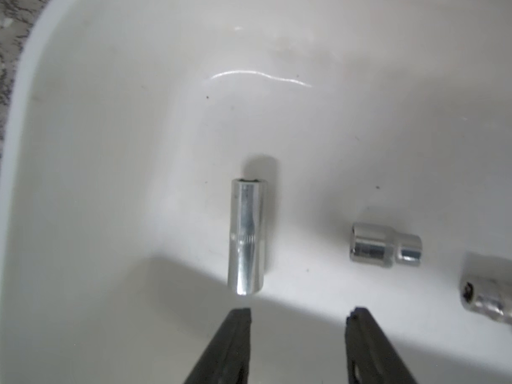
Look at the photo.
In which direction, rightward or leftward from the camera, would a sideways sweep of the long socket at <247, 235> bring it into contact with the stepped socket at <386, 245>?

rightward

In this photo, which way should my eyes move to go from the stepped socket at <386, 245> to the long socket at <247, 235>, right or left?

left

